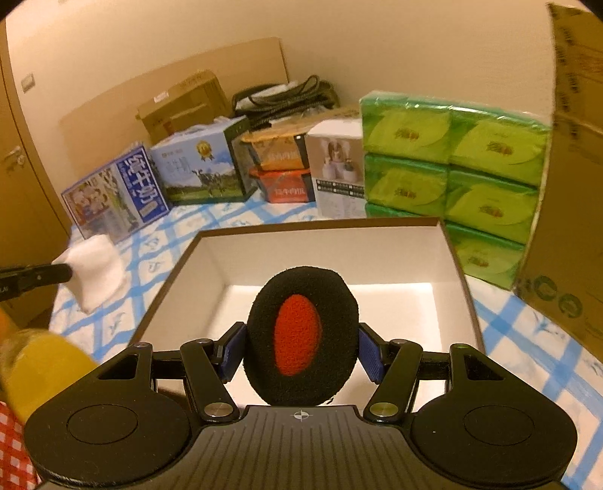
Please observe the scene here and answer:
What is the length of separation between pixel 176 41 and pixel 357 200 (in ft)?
4.770

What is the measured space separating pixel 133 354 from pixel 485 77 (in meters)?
0.995

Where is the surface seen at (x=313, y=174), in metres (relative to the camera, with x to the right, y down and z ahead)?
(0.024, -0.167, 0.530)

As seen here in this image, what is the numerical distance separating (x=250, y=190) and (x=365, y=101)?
449 millimetres

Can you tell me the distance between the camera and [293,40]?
1.229 m

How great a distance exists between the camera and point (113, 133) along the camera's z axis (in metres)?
1.133

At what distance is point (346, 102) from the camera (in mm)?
1205

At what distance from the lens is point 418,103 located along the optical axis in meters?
0.308

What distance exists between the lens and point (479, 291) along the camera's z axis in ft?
1.168

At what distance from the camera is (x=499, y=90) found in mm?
571

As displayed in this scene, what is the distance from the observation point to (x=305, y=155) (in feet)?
1.879

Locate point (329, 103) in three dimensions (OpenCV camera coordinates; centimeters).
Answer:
(13.4, -73.5, 117.4)

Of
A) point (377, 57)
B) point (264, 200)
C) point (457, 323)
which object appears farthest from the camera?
point (377, 57)

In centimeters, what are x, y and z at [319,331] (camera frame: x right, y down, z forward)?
(0.9, 3.4, 13.4)

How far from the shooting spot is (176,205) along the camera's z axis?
2.634ft

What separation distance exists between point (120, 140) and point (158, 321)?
136.8 centimetres

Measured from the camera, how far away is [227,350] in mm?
105

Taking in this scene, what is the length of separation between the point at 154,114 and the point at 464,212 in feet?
4.350

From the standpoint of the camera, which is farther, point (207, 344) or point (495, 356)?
point (495, 356)

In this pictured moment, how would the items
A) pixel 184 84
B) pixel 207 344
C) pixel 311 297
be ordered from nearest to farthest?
pixel 207 344 < pixel 311 297 < pixel 184 84

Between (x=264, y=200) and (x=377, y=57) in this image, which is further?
(x=377, y=57)

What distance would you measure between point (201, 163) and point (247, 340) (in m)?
0.660

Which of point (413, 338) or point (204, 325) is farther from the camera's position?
point (204, 325)
